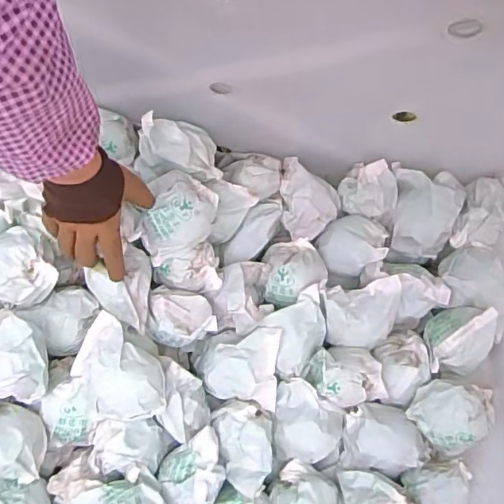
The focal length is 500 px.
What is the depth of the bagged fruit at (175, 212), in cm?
68.5
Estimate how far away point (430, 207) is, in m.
0.704
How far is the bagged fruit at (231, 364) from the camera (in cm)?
70.0
